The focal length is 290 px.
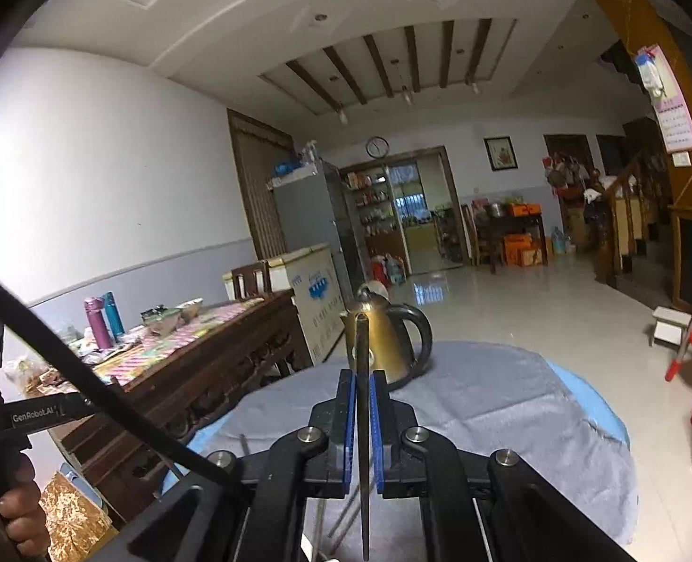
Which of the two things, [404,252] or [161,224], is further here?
[404,252]

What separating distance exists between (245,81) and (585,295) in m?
3.910

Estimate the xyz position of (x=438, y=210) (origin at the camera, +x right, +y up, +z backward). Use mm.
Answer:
(1599, 1244, -4766)

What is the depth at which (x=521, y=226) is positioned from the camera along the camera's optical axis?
360.1 cm

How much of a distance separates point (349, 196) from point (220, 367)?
3.593 m

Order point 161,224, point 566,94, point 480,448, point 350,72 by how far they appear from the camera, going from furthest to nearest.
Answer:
point 566,94 → point 350,72 → point 161,224 → point 480,448

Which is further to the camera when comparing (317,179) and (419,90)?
(419,90)

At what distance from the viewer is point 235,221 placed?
97.91 inches

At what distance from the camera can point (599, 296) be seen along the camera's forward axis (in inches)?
76.06

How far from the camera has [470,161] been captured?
13.486 ft

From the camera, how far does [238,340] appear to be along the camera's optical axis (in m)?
0.812

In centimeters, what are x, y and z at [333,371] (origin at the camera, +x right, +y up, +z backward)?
(-3.7, -25.5, -79.0)

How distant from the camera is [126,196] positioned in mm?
1376

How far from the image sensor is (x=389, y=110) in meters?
3.965

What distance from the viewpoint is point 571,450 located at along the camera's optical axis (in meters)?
0.280

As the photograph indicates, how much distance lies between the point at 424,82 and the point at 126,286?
402.5cm

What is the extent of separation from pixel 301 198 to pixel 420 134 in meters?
2.506

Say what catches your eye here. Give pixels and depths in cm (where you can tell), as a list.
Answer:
- dark thin utensil [363, 422]
- grey cloth [519, 422]: 38.9 cm
